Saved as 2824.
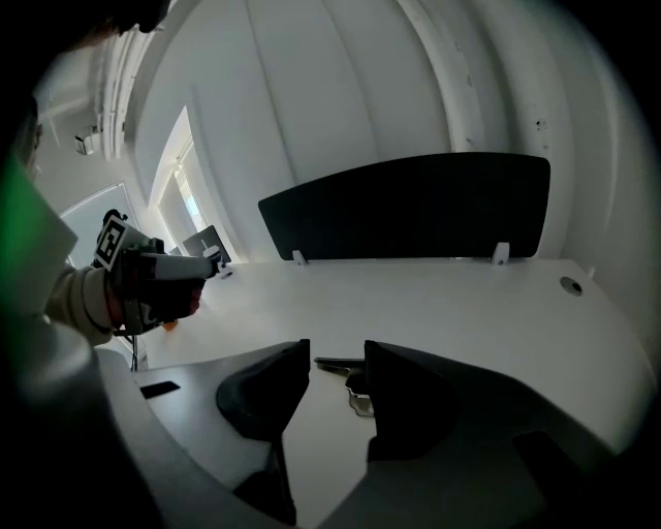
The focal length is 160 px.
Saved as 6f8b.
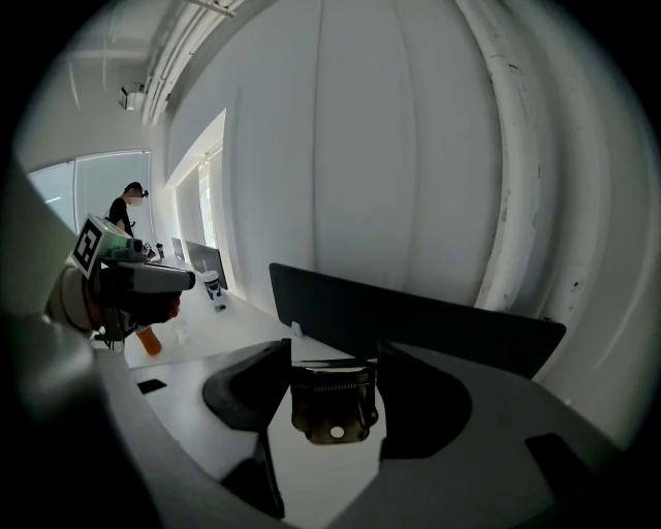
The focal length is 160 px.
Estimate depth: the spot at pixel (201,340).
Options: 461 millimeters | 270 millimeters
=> 461 millimeters
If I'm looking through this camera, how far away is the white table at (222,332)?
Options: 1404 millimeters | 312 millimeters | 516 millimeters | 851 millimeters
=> 516 millimeters
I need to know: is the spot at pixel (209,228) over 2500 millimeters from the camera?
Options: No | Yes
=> No
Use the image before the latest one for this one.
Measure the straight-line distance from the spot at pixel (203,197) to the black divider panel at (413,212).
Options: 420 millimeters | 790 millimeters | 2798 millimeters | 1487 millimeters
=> 1487 millimeters
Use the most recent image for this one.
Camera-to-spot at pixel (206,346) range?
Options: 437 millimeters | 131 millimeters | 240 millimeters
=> 437 millimeters
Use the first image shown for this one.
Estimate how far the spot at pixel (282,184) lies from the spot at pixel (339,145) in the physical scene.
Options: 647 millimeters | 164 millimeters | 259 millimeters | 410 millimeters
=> 259 millimeters
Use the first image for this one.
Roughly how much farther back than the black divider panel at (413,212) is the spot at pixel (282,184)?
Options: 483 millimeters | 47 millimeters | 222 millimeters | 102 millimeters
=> 222 millimeters
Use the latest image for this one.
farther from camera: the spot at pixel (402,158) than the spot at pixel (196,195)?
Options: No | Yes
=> No
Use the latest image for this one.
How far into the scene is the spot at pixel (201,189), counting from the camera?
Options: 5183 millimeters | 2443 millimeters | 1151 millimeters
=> 1151 millimeters
